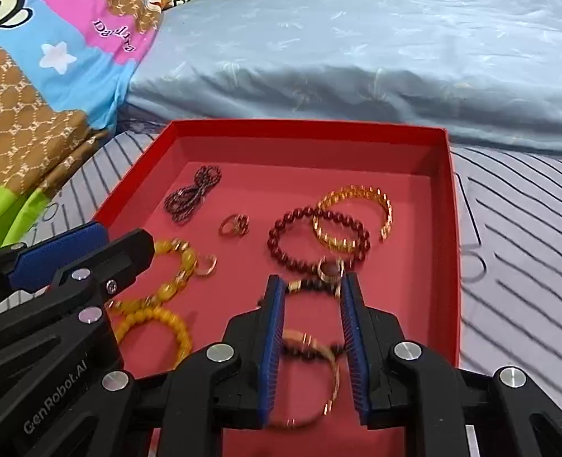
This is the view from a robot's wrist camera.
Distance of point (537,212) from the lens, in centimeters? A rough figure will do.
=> Looks like 22 cm.
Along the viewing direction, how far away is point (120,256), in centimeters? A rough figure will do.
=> About 13 cm.
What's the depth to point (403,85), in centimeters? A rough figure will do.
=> Depth: 33 cm.
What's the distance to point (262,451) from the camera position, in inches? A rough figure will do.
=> 6 in, roughly.
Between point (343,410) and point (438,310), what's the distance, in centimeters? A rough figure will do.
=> That's roughly 8 cm.
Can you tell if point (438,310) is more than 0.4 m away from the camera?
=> nope
